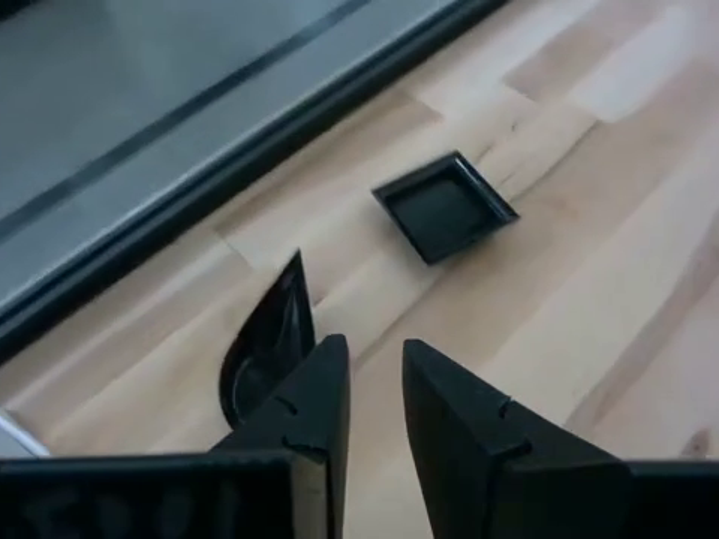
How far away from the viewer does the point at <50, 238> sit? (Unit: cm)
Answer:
141 centimetres from the camera.
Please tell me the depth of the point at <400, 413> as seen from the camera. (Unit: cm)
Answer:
I'd estimate 24 centimetres.
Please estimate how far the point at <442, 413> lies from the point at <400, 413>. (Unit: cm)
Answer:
approx 17 centimetres
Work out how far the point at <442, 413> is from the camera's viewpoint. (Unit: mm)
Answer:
The depth is 78 millimetres.
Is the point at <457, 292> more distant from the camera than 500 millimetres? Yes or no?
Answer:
no
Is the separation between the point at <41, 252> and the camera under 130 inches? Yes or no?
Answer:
yes
